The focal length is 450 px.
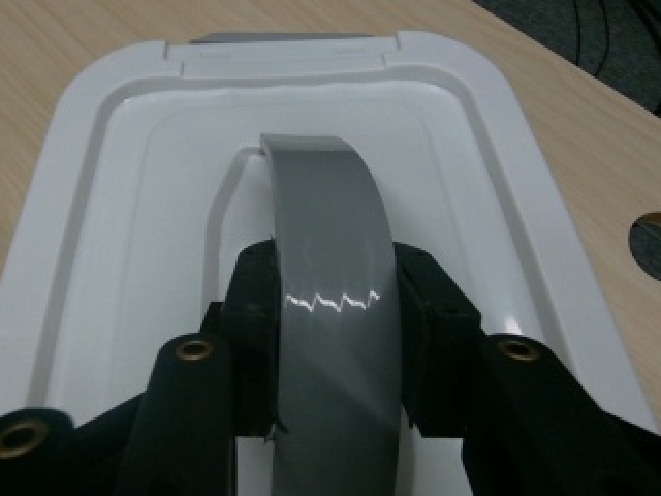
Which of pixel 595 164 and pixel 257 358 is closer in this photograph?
pixel 257 358

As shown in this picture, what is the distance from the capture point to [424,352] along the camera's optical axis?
0.075 metres

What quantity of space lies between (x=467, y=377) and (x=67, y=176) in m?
0.153

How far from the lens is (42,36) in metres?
0.326

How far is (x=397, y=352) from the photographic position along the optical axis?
0.083 metres

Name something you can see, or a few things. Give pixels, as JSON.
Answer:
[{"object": "white plastic lid", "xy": [112, 187]}]

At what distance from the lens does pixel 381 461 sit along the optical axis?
81 millimetres

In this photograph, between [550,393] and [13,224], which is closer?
[550,393]

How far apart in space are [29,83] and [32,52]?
0.029 m

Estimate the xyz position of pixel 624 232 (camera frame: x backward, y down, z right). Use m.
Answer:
(-0.307, -0.010, 0.190)

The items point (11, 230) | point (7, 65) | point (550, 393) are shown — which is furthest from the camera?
point (7, 65)

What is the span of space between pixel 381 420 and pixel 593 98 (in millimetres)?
344

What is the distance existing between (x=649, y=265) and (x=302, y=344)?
1.021 feet

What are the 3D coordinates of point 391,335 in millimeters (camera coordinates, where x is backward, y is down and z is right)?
(-83, 16, 11)

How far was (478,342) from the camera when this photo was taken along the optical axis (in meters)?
0.074

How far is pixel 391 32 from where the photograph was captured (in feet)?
1.138

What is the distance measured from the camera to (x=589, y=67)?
1.140m

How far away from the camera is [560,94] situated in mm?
338
